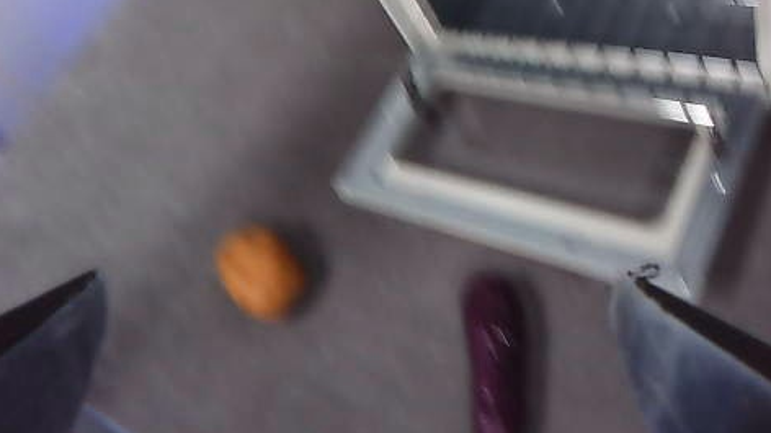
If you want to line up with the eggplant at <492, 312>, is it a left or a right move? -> In the photo, the eggplant at <492, 312> is found to the right of the gripper.
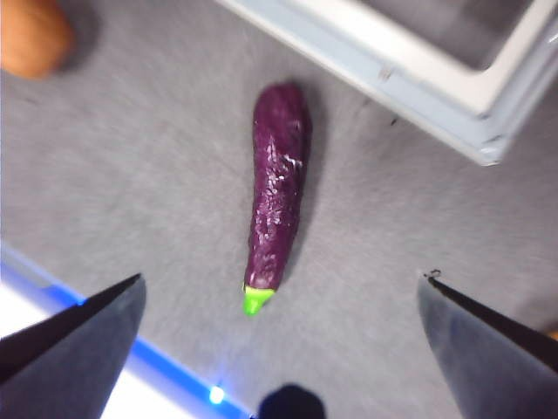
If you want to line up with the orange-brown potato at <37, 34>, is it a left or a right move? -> In the photo, the orange-brown potato at <37, 34> is found to the left of the gripper.
